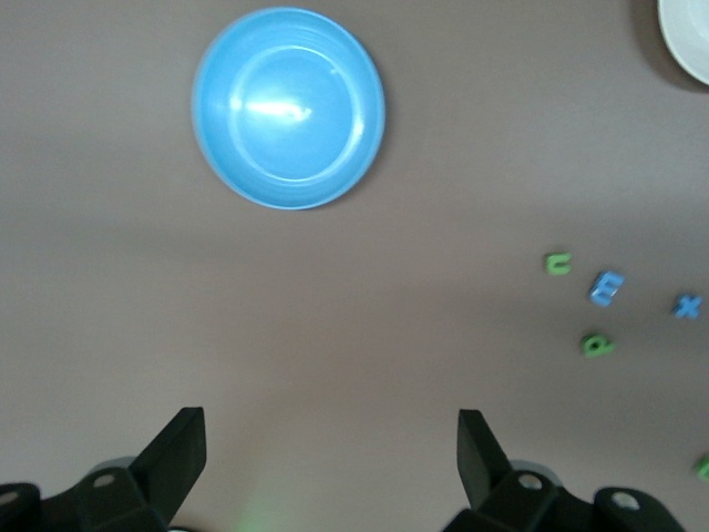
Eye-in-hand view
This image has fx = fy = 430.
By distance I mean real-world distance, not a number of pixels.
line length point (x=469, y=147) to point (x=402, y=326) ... 0.221 meters.
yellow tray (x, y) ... No yellow tray visible.
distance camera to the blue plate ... 0.463 meters.
